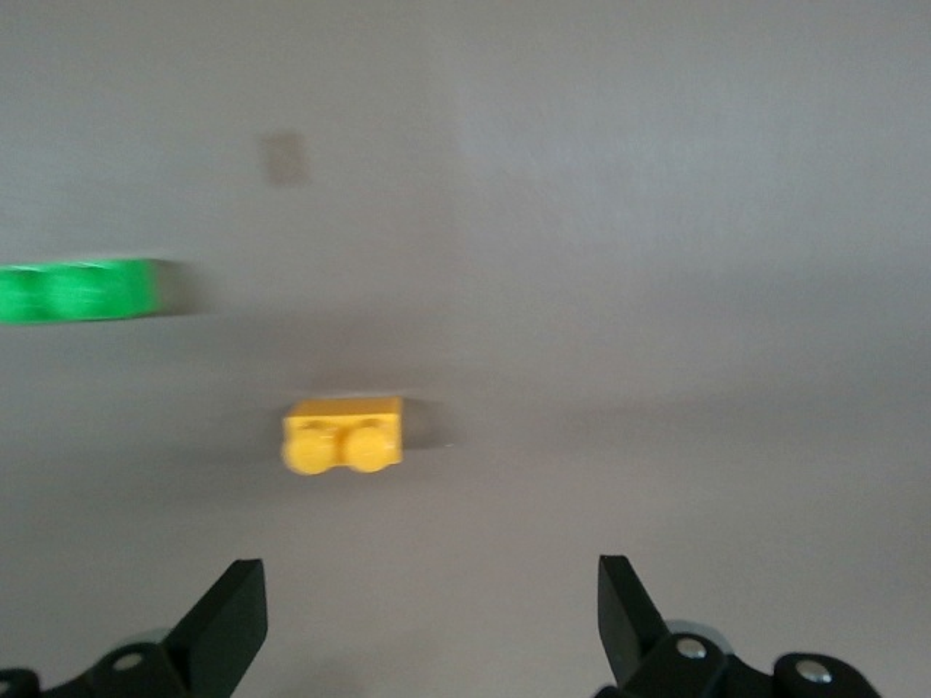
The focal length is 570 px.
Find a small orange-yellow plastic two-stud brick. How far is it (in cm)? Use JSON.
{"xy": [354, 432], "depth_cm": 32.0}
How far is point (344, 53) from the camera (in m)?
0.319
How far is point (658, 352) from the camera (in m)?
0.373
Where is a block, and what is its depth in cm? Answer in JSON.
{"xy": [98, 290], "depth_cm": 28.4}
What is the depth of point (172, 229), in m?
0.330
